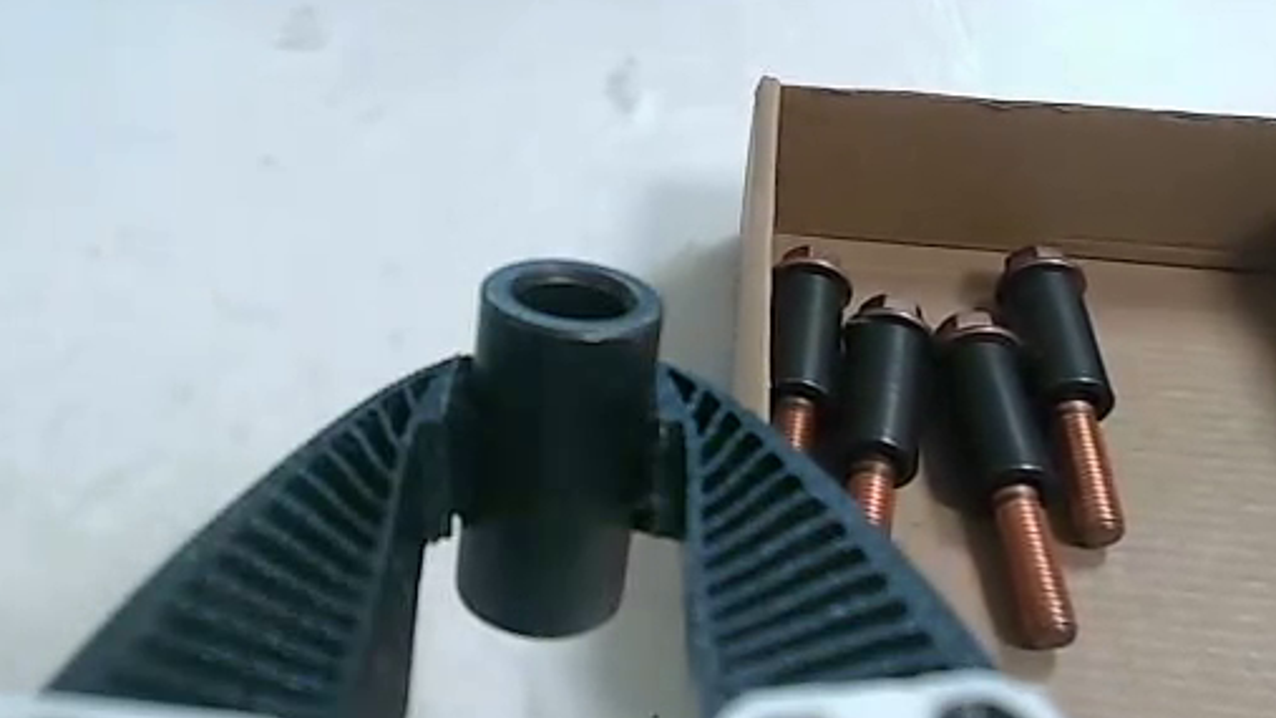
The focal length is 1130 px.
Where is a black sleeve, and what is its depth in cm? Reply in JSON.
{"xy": [562, 343], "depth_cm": 11.9}
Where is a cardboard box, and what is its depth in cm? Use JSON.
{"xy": [1186, 175], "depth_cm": 27.3}
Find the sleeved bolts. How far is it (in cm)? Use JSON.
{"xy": [882, 394], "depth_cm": 24.1}
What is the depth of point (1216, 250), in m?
0.286
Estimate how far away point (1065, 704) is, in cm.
20.7
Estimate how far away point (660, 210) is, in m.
0.312
